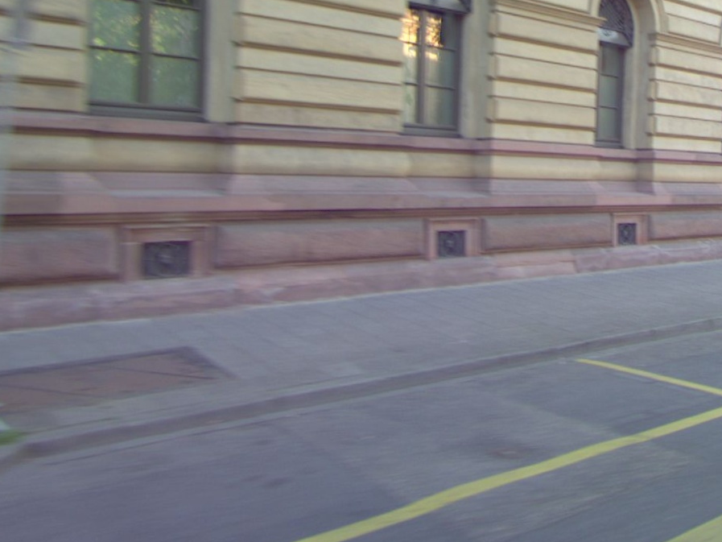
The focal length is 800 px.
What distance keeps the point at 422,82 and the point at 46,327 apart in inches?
203

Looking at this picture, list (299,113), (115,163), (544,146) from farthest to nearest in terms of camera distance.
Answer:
(544,146)
(299,113)
(115,163)

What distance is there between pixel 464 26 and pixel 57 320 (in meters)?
5.93

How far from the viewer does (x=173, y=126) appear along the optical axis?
27.1 feet

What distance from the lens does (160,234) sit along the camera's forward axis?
7984 mm

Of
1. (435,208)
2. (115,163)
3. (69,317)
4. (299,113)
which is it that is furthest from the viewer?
(435,208)

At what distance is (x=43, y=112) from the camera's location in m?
7.32

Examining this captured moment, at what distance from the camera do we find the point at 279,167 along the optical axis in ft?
28.1

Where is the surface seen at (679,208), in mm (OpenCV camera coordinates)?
(5150, -925, 12298)

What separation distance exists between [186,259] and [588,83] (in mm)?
6098

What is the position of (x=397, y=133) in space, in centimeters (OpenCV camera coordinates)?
(42, -152, 923)

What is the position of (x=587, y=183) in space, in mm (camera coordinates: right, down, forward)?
(3233, -1190, 11064)

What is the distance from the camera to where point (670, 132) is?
1223 centimetres

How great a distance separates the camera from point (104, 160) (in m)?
8.02

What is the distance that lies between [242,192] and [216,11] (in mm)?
1861

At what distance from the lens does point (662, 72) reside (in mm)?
11910

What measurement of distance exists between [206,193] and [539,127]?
4778mm

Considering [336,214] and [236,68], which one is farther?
[336,214]

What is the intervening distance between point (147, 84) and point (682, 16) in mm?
8348

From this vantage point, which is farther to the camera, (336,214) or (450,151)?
(450,151)

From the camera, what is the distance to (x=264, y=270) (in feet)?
28.0

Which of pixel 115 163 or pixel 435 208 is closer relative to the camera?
pixel 115 163

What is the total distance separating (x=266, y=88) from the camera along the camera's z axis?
27.5 feet
